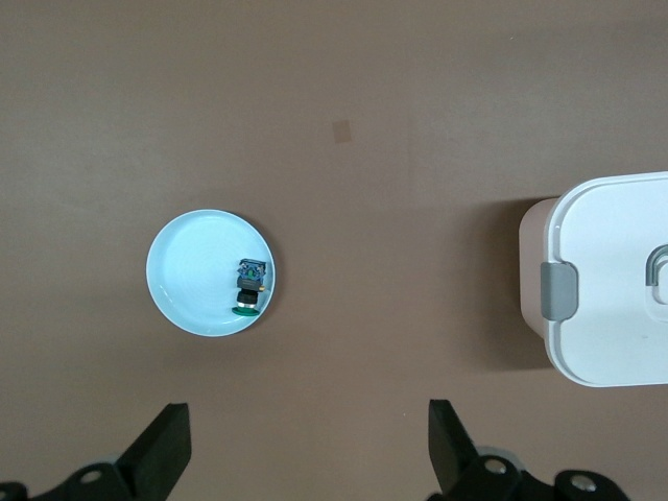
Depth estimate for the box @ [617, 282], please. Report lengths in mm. 439 mm from the camera.
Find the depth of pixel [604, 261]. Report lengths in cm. The camera is 43.6 cm from pixel [604, 261].
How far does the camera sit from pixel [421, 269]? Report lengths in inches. I'd estimate 23.3 in.
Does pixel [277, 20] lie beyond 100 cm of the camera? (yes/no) no
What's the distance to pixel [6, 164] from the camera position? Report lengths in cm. Approximately 57.7 cm.
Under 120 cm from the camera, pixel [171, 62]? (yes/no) yes
